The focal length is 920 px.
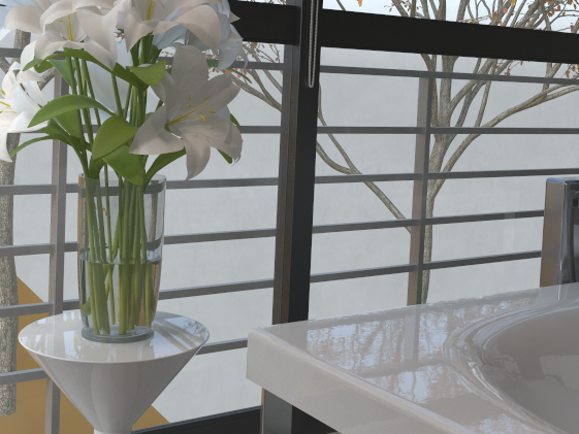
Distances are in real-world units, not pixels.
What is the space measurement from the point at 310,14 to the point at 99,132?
1.00 metres

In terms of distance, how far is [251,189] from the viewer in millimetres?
3485

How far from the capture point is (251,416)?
7.45ft

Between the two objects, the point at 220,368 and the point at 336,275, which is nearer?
the point at 220,368

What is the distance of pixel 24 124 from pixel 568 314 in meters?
1.03

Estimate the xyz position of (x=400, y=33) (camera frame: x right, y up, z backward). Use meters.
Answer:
(0.29, 0.48, -2.34)

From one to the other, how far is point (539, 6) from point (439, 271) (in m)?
14.5

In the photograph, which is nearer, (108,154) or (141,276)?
(108,154)

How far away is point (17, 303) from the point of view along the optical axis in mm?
15100

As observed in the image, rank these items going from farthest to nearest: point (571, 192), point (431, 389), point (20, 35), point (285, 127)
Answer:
point (20, 35), point (285, 127), point (571, 192), point (431, 389)

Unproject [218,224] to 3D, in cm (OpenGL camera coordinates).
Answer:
(-27, -3, -346)

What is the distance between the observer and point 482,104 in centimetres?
1614

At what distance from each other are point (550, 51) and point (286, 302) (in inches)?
44.3

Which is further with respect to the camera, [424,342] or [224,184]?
[224,184]

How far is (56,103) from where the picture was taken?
4.38 ft

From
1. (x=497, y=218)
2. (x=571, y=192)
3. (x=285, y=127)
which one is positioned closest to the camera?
(x=571, y=192)

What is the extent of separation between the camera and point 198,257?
3.38m

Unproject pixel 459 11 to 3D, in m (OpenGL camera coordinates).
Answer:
(3.12, 3.75, -16.43)

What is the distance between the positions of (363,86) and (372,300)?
836mm

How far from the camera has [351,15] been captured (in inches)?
88.6

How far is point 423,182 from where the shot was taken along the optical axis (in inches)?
200

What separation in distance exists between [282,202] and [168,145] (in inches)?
141

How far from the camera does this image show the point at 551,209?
79.0 inches
